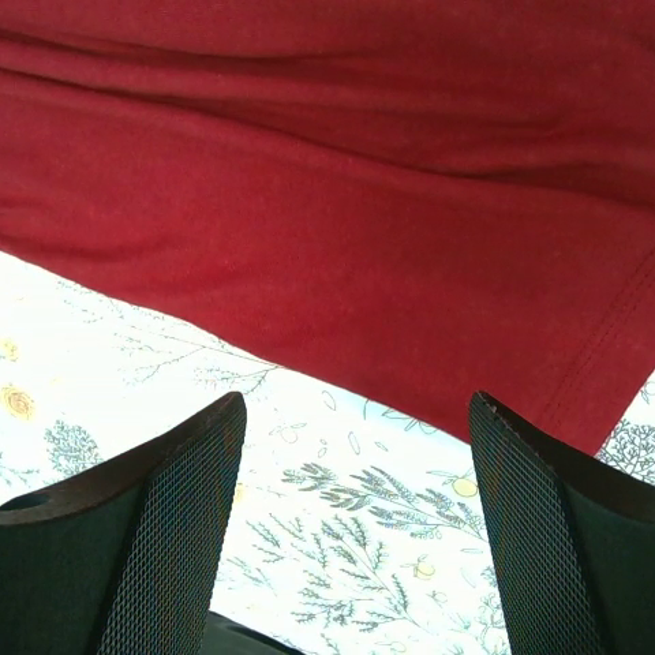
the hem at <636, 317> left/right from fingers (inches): right by 3.9
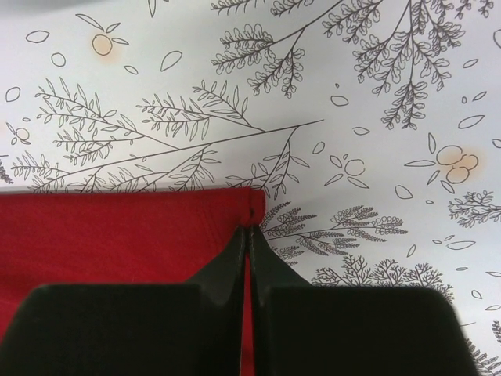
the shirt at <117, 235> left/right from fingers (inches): left by 2.7
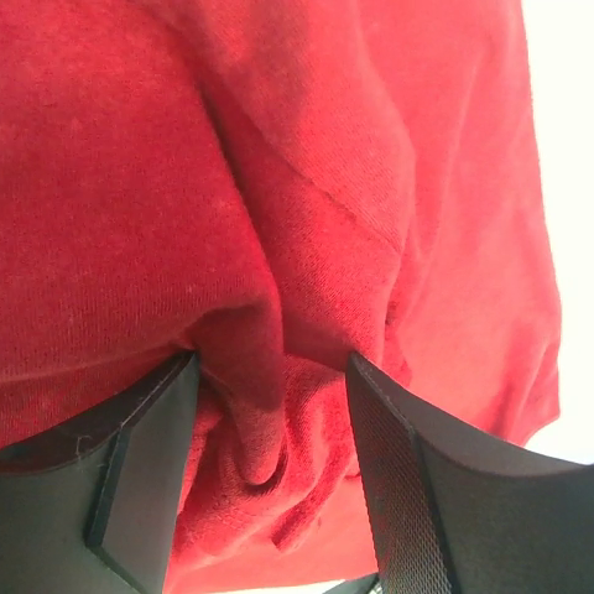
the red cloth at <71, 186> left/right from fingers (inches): left by 1.6
